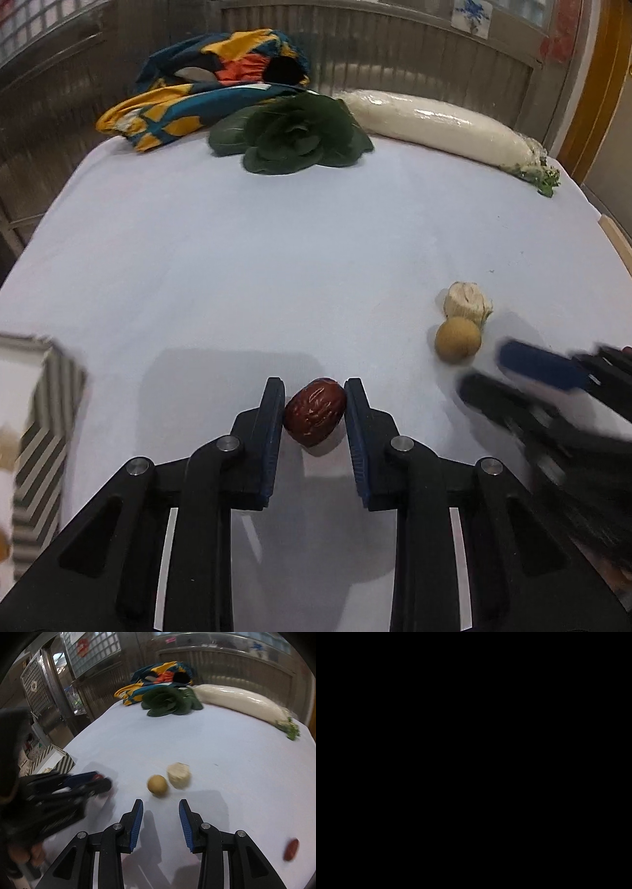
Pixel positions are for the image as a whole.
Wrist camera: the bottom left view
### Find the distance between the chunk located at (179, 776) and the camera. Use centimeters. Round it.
14cm.

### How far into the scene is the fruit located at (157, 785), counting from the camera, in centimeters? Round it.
14cm.

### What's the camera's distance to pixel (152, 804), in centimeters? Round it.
14cm.

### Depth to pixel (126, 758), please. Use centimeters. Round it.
21cm.

